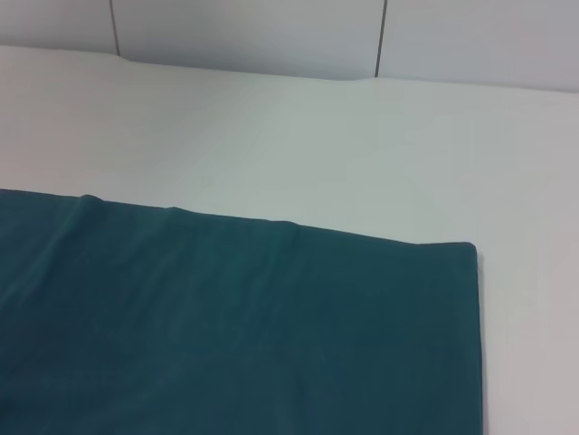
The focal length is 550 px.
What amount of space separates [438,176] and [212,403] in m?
0.339

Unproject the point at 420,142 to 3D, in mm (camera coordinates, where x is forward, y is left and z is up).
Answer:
(622, -142, 88)

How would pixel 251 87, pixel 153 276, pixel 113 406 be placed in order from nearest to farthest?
pixel 113 406 → pixel 153 276 → pixel 251 87

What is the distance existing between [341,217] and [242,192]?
0.334 ft

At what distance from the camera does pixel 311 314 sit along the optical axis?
0.397m

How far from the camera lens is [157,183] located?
540 millimetres

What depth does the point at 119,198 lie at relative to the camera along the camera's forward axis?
0.516 meters

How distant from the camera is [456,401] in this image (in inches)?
13.36

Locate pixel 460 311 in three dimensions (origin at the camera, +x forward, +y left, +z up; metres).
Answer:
(0.403, -0.121, -0.067)

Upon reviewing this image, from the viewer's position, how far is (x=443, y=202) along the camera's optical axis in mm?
522

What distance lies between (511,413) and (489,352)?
0.048 metres

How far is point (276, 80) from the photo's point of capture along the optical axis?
76.9 centimetres

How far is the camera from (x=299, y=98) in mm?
719

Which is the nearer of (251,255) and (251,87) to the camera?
(251,255)

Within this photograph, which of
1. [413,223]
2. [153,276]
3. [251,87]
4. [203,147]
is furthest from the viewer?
[251,87]

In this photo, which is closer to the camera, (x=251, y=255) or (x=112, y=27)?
(x=251, y=255)

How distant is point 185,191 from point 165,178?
35 mm

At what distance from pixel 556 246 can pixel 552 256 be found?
1.7 cm

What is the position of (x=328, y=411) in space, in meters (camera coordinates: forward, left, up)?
(0.332, -0.020, -0.115)

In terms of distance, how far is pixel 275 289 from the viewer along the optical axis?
0.415m

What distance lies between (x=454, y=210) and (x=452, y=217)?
11 mm

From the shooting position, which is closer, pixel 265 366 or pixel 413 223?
pixel 265 366

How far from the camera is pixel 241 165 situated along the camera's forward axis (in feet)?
1.883
